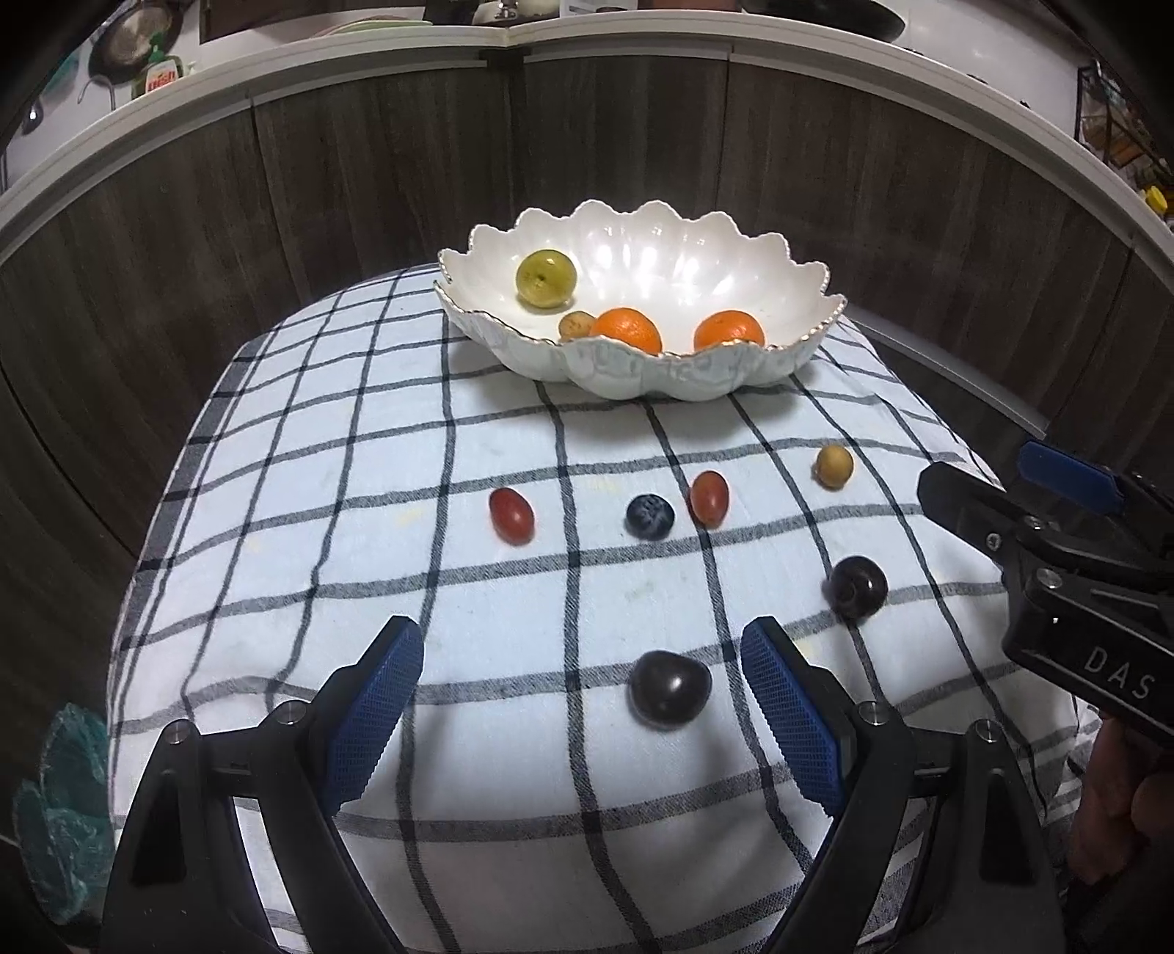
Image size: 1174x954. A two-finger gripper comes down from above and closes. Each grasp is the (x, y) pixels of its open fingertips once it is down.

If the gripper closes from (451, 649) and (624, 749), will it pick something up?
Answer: No

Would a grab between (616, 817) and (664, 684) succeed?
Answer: No

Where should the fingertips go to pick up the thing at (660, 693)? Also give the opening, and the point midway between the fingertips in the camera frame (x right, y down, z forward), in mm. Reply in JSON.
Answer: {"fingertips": [[604, 663], [722, 728]], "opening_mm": 50, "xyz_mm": [29, 71, 148]}

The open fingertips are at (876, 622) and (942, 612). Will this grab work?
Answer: No

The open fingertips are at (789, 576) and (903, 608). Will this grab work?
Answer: Yes

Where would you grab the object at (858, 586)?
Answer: [[813, 560], [887, 634]]

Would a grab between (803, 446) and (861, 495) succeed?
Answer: Yes

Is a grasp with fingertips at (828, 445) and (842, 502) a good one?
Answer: Yes

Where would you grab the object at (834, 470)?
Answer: [[814, 449], [852, 493]]

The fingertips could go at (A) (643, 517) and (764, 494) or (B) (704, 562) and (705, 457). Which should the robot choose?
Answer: B

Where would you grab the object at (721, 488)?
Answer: [[702, 459], [710, 559]]

